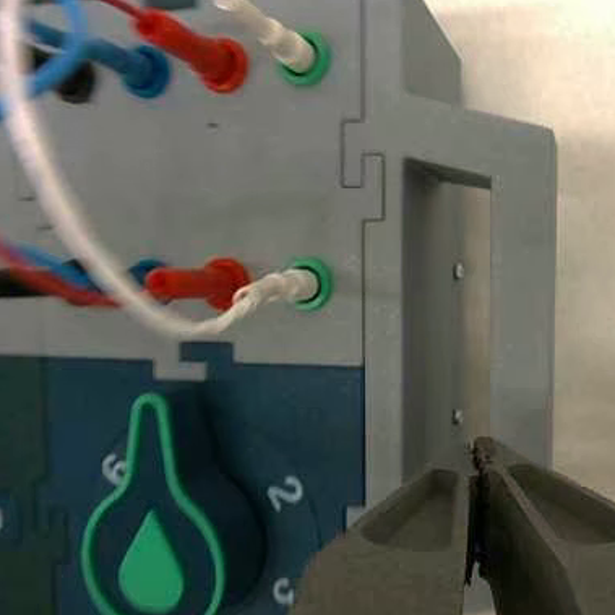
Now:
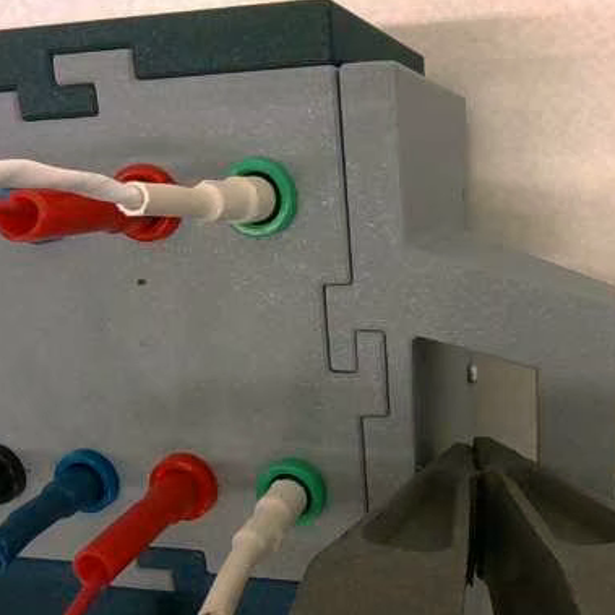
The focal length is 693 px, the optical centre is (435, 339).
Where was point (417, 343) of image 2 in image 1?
[408, 166]
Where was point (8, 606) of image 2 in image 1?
[70, 402]
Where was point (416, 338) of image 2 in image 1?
[407, 159]
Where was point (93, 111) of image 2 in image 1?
[195, 4]
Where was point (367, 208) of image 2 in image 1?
[377, 66]
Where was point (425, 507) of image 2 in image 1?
on the gripper
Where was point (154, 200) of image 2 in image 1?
[239, 13]
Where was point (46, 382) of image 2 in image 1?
[131, 206]
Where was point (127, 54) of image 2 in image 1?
out of view
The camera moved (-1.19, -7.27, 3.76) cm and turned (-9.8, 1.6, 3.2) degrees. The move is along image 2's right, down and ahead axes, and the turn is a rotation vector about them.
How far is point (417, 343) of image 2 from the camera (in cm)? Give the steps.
Same point in image 1: (408, 166)
Lens distortion: small
Corrected for the turn = (408, 166) rotated by (9.8, -1.6, -3.2) degrees = (373, 35)
Disparity in y = 35 - 343 = -308 px
Pixels from centre = 35 - 339 = -304 px
Depth = (focal length · move down - pixels from centre · move ahead) / disparity = (693 · (-7.27) - (-304) · 3.76) / (-308) = (-5038.11 - (-1143.04)) / (-308) = -3895.07 / (-308) = 12.6 cm
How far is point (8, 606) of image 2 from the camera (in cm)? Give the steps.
Same point in image 1: (70, 402)
Lens distortion: small
Corrected for the turn = (70, 402) rotated by (9.8, -1.6, -3.2) degrees = (47, 304)
Disparity in y = 304 - 606 = -302 px
Pixels from centre = 304 - 339 = -35 px
Depth = (focal length · move down - pixels from centre · move ahead) / disparity = (693 · (-7.27) - (-35) · 3.76) / (-302) = (-5038.11 - (-131.6)) / (-302) = -4906.51 / (-302) = 16.2 cm
